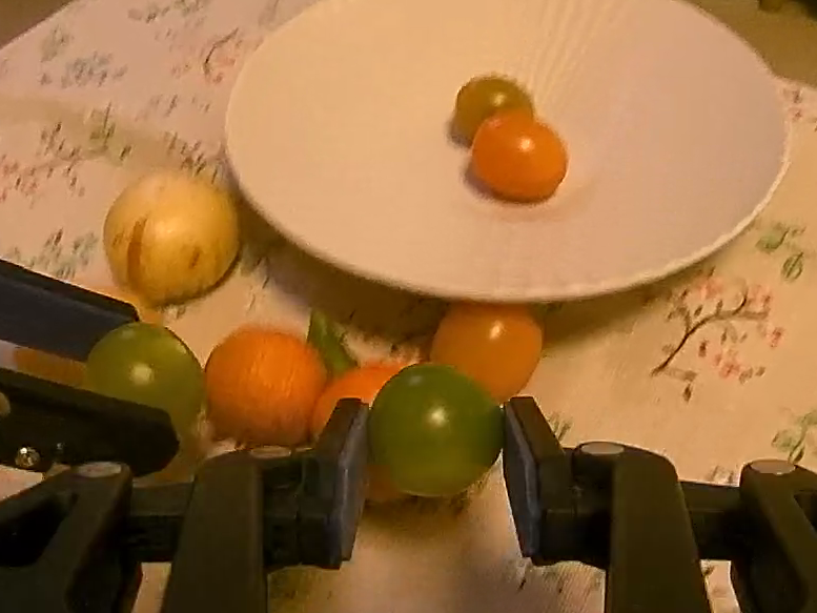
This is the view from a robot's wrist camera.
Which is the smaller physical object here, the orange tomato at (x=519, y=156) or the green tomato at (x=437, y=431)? the green tomato
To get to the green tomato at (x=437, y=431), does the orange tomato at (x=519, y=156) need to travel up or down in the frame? down
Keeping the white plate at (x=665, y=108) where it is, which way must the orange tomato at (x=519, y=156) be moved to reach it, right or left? right
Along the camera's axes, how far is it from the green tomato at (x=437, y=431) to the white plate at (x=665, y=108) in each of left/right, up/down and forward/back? 9.4 cm right / 8.9 cm up / 16.3 cm forward
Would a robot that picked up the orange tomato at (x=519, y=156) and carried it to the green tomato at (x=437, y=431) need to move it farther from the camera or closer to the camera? closer
